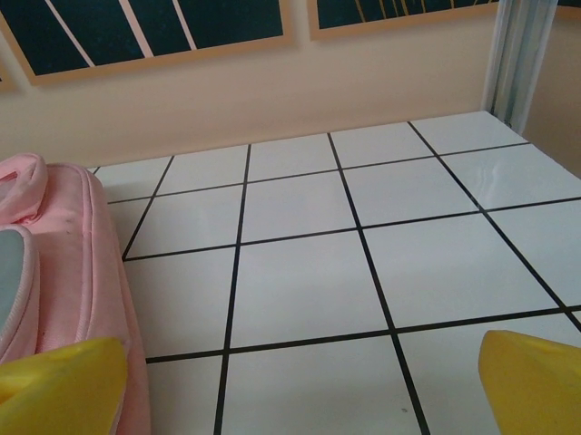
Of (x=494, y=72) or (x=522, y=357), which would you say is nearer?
(x=522, y=357)

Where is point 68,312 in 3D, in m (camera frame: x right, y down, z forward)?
(-0.102, 0.042, 0.164)

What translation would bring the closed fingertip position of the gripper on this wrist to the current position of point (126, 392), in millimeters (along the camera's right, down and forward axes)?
(-83, 50, 82)

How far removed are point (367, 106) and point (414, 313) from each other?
327mm

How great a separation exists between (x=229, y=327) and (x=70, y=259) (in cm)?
10.0

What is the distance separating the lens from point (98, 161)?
1.617 feet

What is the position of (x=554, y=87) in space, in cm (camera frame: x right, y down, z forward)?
(29.2, -14.8, 39.3)

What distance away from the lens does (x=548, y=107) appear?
0.402 meters

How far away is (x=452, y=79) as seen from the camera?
456 millimetres

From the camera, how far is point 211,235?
31.1 centimetres

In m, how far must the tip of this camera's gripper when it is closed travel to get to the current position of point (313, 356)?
0.120

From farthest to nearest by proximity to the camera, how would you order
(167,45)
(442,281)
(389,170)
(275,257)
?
(167,45), (389,170), (275,257), (442,281)

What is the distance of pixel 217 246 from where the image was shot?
29.8 cm

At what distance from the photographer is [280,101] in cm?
46.2

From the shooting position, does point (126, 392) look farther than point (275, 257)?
No

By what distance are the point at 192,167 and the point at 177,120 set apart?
0.291 ft

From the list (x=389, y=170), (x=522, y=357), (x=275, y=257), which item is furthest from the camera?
(x=389, y=170)

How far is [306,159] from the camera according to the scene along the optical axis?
1.311ft

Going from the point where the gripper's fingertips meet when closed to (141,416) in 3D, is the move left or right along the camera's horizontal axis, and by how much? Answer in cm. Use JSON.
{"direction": "left", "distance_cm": 7.6}

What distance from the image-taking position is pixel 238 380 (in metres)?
0.199

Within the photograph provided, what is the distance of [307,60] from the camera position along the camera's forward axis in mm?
437

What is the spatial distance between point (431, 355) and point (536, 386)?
0.437ft

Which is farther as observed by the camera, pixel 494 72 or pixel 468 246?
pixel 494 72

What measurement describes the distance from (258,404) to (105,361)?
12.1 cm

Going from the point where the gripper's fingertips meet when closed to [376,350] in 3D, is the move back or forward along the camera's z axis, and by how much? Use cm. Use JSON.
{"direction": "forward", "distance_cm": 10.9}

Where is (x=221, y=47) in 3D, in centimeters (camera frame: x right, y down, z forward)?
(-8.3, -20.8, 42.6)

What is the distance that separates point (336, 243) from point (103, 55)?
14.50 inches
